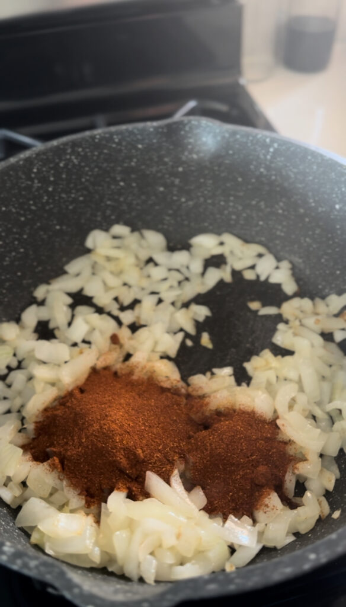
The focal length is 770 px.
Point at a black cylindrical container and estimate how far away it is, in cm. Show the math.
Pixel: (308, 42)
Edge pixels: (298, 71), (318, 16)
Size in the image = sqrt((318 - 298)^2 + (71 - 16)^2) = 59 px
Real size: about 8.0 cm
Distance from the camera = focal length * real size / size in the image = 770 * 8.0 / 59 = 104.4 cm
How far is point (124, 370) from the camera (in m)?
0.774
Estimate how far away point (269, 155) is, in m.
0.835
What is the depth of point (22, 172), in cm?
81.9
